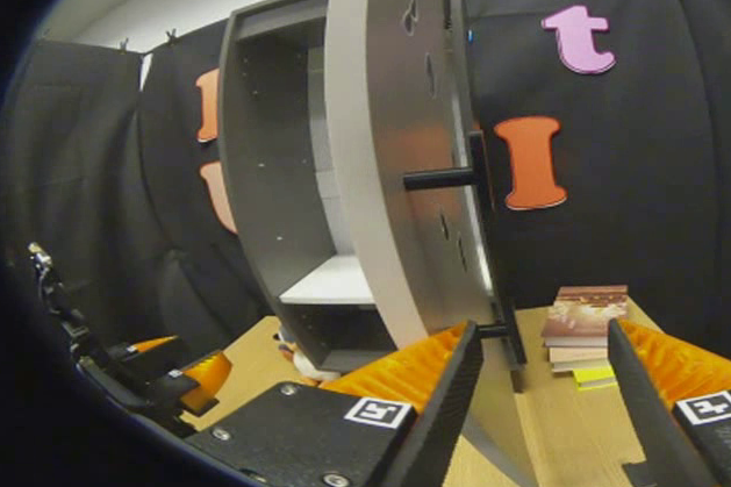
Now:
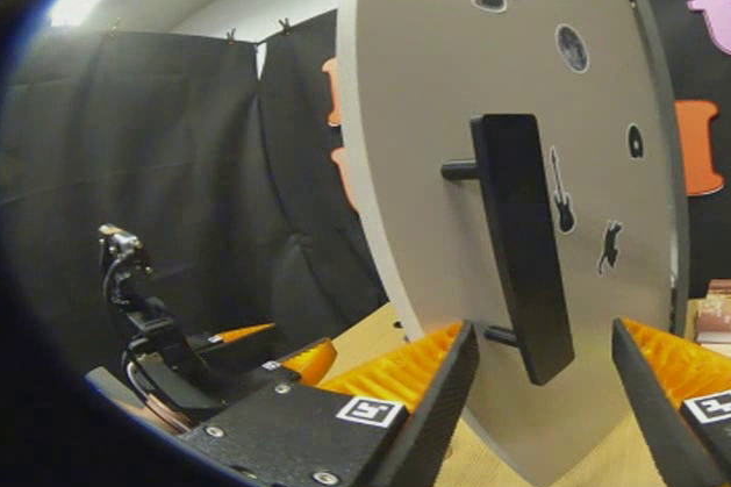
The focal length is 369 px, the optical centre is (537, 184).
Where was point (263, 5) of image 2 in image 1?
[155, 15]
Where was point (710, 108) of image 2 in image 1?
[552, 125]
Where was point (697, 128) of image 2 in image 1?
[539, 144]
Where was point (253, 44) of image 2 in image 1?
[141, 55]
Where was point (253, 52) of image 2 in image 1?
[140, 64]
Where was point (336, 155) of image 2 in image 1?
[205, 170]
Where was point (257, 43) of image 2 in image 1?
[144, 54]
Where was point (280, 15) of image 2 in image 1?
[168, 26]
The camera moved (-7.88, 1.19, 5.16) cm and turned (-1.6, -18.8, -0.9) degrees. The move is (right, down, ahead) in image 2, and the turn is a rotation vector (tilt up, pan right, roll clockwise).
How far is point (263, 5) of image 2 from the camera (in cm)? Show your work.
In image 1: (155, 15)
Lens distortion: too large to triangulate
Depth by eye ≈ 90.3 cm
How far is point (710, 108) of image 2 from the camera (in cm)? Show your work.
In image 1: (552, 125)
Lens distortion: too large to triangulate
Depth by eye ≈ 76.3 cm
